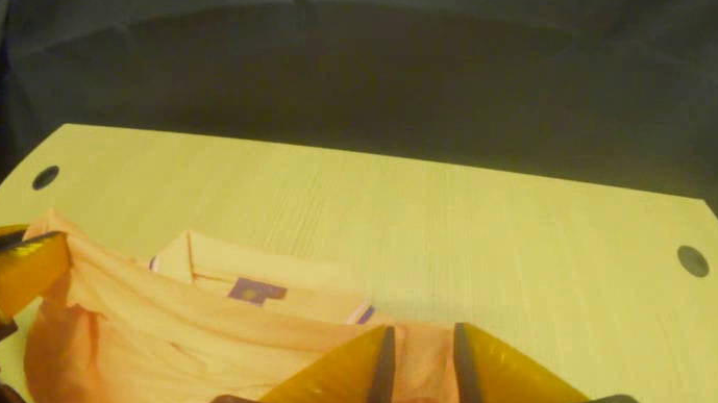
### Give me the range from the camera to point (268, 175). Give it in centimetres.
33.3 centimetres

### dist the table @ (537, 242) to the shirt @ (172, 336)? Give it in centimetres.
30.7 centimetres

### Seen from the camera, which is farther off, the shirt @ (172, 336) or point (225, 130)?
point (225, 130)

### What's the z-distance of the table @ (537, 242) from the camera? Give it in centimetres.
26.6 centimetres

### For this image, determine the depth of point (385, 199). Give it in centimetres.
31.0 centimetres

